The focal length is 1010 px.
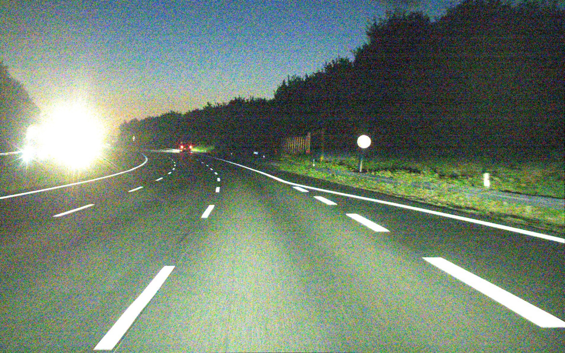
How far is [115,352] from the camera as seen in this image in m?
7.76

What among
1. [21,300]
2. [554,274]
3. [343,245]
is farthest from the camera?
[343,245]

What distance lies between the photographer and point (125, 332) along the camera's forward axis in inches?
343

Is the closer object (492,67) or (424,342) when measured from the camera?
(424,342)

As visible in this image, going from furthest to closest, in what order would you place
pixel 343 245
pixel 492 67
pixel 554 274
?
pixel 492 67 → pixel 343 245 → pixel 554 274

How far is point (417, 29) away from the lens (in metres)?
67.0

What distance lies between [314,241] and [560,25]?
2747cm

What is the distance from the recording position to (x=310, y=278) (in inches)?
498

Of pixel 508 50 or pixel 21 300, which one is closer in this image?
pixel 21 300

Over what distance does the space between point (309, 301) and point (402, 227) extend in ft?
35.8

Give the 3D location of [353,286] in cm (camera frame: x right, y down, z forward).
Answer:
(85, 133, 1187)

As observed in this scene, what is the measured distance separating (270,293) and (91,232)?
29.8ft

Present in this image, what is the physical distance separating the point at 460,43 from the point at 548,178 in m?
20.2

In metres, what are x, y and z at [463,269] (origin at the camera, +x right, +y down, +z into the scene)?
(2.49, 1.30, 13.72)

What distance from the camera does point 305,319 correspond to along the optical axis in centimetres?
943

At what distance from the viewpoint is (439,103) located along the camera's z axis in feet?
179

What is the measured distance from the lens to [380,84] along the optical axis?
2618 inches

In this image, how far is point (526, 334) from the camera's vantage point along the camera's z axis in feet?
28.5

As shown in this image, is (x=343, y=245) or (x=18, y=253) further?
(x=343, y=245)

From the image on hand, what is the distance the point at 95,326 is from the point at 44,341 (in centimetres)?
86

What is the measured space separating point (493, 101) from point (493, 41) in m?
3.41

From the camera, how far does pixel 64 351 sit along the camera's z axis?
7865 millimetres

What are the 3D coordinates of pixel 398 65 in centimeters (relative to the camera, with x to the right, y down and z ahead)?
(780, -708, 6684)
